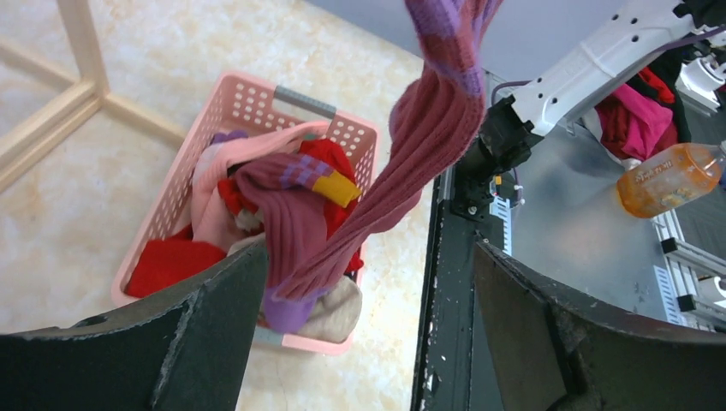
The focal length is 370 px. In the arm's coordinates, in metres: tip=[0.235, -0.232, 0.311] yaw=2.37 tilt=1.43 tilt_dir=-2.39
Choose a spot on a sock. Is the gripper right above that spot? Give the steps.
Sock: at (430, 145)
Going straight down, the gripper lands at: (274, 364)
Offset right in the image ~ 0.005 m
Offset up in the image ~ 0.020 m
Image right, in the arm's axes = (cos(yaw), sin(yaw)) = (cos(2.37), sin(2.37)) = (-0.717, 0.697)
Image up, in the arm's axes = (-sin(yaw), cos(yaw)) = (-0.697, -0.717)
Move = offset right * image right + offset up * image up = 0.005 * (-0.717, 0.697) + 0.020 * (-0.697, -0.717) = (-0.018, -0.011) m
Goal = tip + move = (0.235, -0.232) + (-0.018, -0.011) = (0.217, -0.243) m
Length of the move = sqrt((-0.018)**2 + (-0.011)**2) = 0.021 m
Lined up (within 0.02 m)? 0.021 >= 0.02, so no
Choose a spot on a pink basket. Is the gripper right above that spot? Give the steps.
Pink basket: at (238, 109)
Going straight down, the gripper lands at: (274, 364)
Offset right in the image ~ -0.094 m
Offset up in the image ~ 0.299 m
Image right, in the arm's axes = (cos(yaw), sin(yaw)) = (cos(2.37), sin(2.37)) = (-0.717, 0.697)
Image up, in the arm's axes = (-sin(yaw), cos(yaw)) = (-0.697, -0.717)
Move = offset right * image right + offset up * image up = -0.094 * (-0.717, 0.697) + 0.299 * (-0.697, -0.717) = (-0.141, -0.280) m
Goal = tip + move = (0.235, -0.232) + (-0.141, -0.280) = (0.094, -0.512) m
Length of the move = sqrt((-0.141)**2 + (-0.280)**2) = 0.313 m
Lined up (within 0.02 m)? 0.313 >= 0.02, so no
